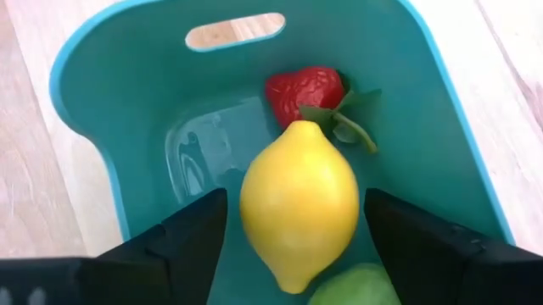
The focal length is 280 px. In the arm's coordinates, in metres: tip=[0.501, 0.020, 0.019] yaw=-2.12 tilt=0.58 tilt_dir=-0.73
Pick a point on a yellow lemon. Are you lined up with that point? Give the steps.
Yellow lemon: pixel (299, 203)
Spot straight below the gripper: (299, 203)
Gap right in the image ~ -0.005 m
Gap up in the image ~ -0.002 m
Image right, in the arm's axes = (cos(yaw), sin(yaw)) = (cos(-2.12), sin(-2.12)) = (-0.522, -0.853)
Image up, in the arm's axes = (-sin(yaw), cos(yaw)) = (0.853, -0.522)
Move = gap right * image right + gap up * image up = -0.005 * (-0.522, -0.853) + (-0.002) * (0.853, -0.522) = (0.001, 0.005) m
New position = tip + move = (0.501, 0.020) + (0.001, 0.005) = (0.502, 0.025) m
Length of the move = sqrt(0.001**2 + 0.005**2) = 0.005 m
Lined up (within 0.02 m)? 0.005 < 0.02, so yes
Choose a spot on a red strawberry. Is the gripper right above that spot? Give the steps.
Red strawberry: pixel (306, 91)
Spot straight below the gripper: (299, 203)
Gap right in the image ~ 0.001 m
Gap up in the image ~ 0.042 m
Image right, in the arm's axes = (cos(yaw), sin(yaw)) = (cos(-2.12), sin(-2.12)) = (-0.522, -0.853)
Image up, in the arm's axes = (-sin(yaw), cos(yaw)) = (0.853, -0.522)
Move = gap right * image right + gap up * image up = 0.001 * (-0.522, -0.853) + 0.042 * (0.853, -0.522) = (0.035, -0.023) m
New position = tip + move = (0.501, 0.020) + (0.035, -0.023) = (0.536, -0.003) m
Length of the move = sqrt(0.035**2 + (-0.023)**2) = 0.042 m
Lined up (within 0.02 m)? 0.042 >= 0.02, so no
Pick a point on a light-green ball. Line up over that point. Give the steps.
Light-green ball: pixel (356, 287)
Spot straight below the gripper: (299, 203)
Gap right in the image ~ 0.016 m
Gap up in the image ~ -0.029 m
Image right, in the arm's axes = (cos(yaw), sin(yaw)) = (cos(-2.12), sin(-2.12)) = (-0.522, -0.853)
Image up, in the arm's axes = (-sin(yaw), cos(yaw)) = (0.853, -0.522)
Move = gap right * image right + gap up * image up = 0.016 * (-0.522, -0.853) + (-0.029) * (0.853, -0.522) = (-0.033, 0.001) m
New position = tip + move = (0.501, 0.020) + (-0.033, 0.001) = (0.468, 0.021) m
Length of the move = sqrt((-0.033)**2 + 0.001**2) = 0.033 m
Already lined up (within 0.02 m)? 0.033 >= 0.02, so no
